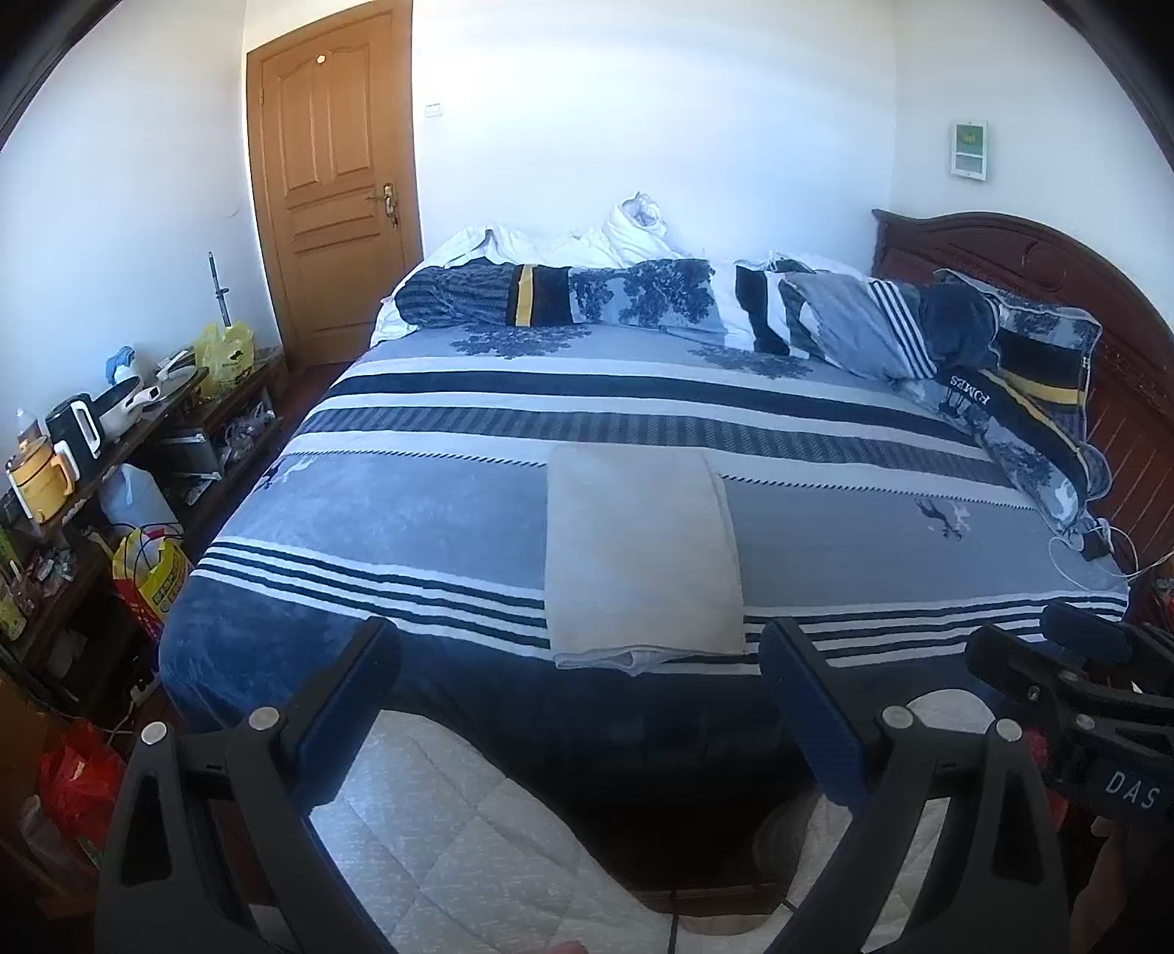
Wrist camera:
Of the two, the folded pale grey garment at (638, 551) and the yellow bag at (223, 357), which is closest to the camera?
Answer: folded pale grey garment
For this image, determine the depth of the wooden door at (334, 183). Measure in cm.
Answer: 164
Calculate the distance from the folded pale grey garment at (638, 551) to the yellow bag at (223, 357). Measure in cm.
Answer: 162
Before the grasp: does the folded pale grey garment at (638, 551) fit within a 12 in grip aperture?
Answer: yes
